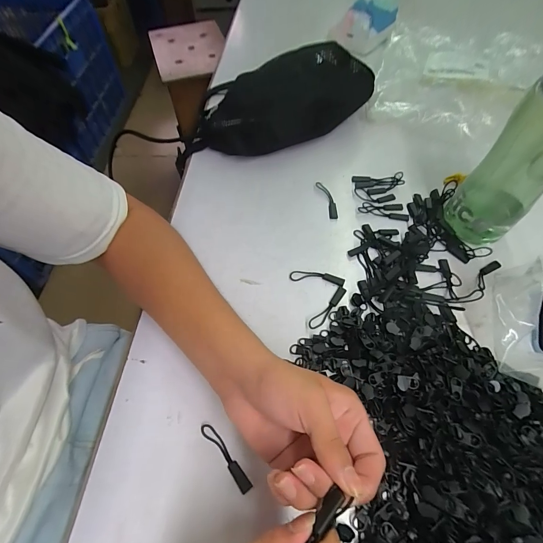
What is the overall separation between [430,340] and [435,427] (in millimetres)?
79

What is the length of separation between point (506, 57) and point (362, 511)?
2.365ft

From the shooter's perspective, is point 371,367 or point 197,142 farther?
point 197,142

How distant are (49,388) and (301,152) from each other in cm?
41.2

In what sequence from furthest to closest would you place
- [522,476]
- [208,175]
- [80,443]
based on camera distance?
1. [208,175]
2. [80,443]
3. [522,476]

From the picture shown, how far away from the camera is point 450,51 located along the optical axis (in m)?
0.56

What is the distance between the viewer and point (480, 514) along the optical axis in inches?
8.93

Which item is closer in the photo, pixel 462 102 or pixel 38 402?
pixel 38 402

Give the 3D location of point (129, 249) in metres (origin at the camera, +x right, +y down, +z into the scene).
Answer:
(-0.135, -0.021, 0.299)

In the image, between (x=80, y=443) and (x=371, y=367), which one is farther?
(x=80, y=443)

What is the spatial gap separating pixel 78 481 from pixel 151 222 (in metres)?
0.27

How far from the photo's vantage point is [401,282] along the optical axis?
13.77 inches

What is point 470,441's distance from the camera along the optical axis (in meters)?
0.26

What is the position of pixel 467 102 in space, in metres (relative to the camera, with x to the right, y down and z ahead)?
(0.288, -0.248, 0.472)

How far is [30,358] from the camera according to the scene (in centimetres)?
28.5

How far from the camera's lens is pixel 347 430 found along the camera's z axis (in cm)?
21.3

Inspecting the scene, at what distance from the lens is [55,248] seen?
264mm

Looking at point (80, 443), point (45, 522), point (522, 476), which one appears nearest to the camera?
point (522, 476)

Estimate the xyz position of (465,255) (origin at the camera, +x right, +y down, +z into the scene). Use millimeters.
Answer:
(226, -18, 372)

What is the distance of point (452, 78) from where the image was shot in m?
0.51

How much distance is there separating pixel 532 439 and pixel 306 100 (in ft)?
1.36

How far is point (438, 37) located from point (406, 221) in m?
0.41

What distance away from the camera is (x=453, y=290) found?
34.5cm
